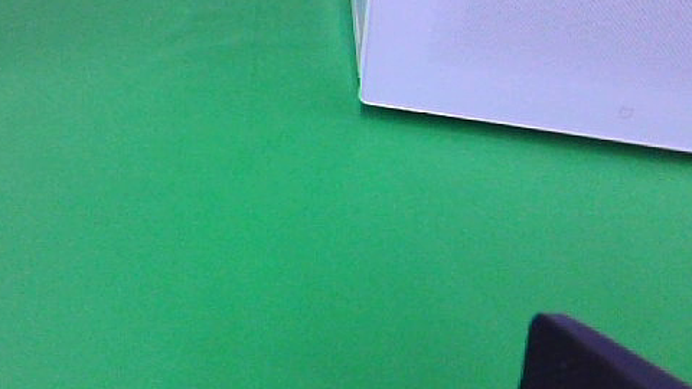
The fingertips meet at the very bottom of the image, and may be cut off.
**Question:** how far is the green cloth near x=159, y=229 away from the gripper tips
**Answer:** 0.358 metres

